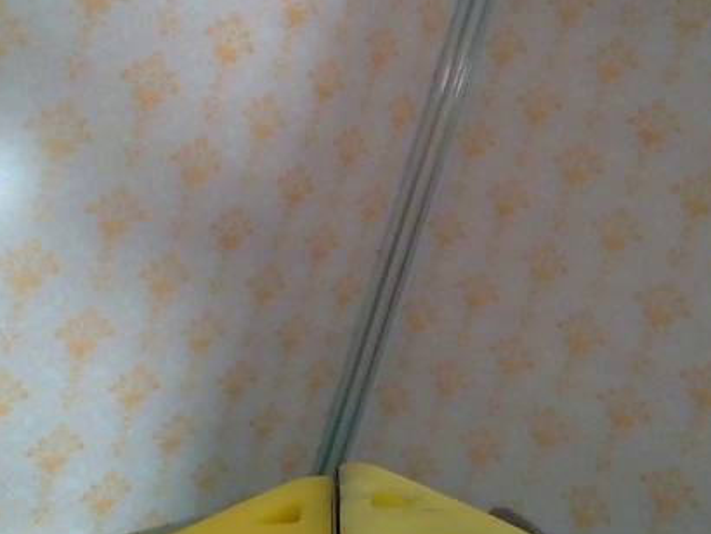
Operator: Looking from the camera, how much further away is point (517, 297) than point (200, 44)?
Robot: 214 mm
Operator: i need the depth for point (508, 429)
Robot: 841 mm
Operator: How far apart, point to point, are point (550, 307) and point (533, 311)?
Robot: 22 mm
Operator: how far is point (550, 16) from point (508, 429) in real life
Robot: 510 mm
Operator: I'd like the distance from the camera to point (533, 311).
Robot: 832 mm
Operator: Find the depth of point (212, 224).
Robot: 715 mm
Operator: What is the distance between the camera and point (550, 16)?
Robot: 837 mm
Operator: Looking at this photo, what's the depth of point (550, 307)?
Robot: 820 mm
